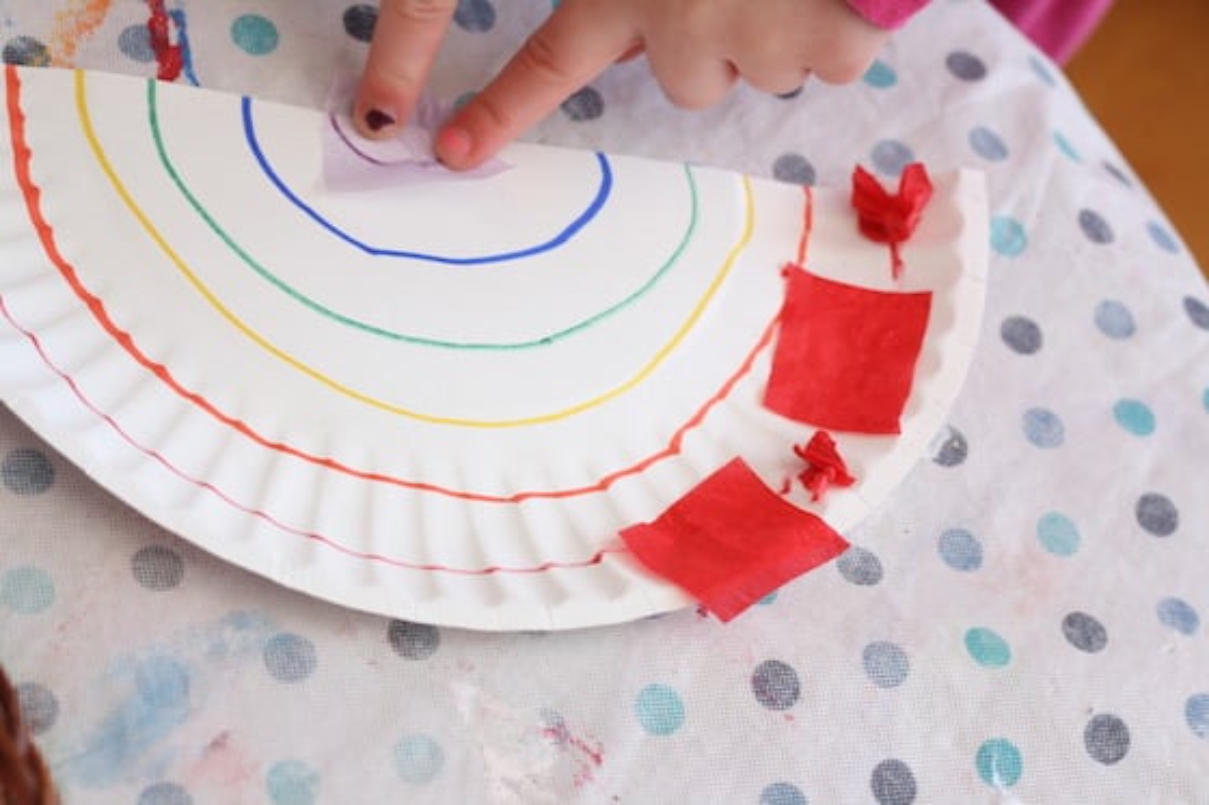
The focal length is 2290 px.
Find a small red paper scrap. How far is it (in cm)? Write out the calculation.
Location: (732, 540)
Edge pixels: (627, 544), (843, 538)
Size in the image = sqrt((843 - 627)^2 + (544 - 538)^2) = 216 px
True size ≈ 4.6 cm
Depth = focal length * true size / size in the image = 2290 * 4.6 / 216 = 48.8 cm
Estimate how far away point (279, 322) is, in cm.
48.0
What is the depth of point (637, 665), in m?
0.472
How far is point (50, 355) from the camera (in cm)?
45.9
